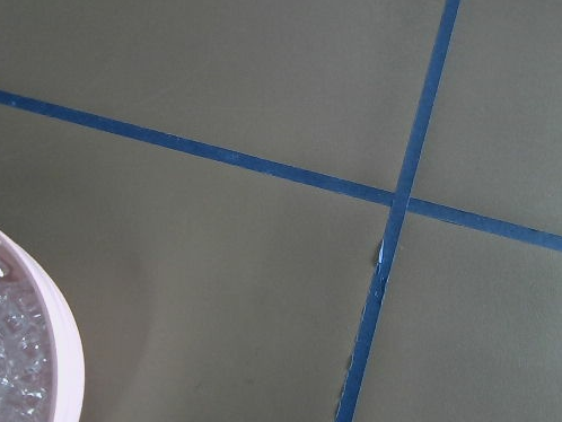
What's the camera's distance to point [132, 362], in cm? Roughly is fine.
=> Approx. 34 centimetres
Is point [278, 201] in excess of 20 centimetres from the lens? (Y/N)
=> Y
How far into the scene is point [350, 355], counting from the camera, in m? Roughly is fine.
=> Approx. 0.33 metres
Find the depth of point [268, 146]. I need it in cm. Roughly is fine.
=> Approx. 37 centimetres
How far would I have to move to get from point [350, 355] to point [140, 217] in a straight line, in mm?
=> Approx. 169 millimetres
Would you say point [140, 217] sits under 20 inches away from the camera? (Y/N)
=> Y
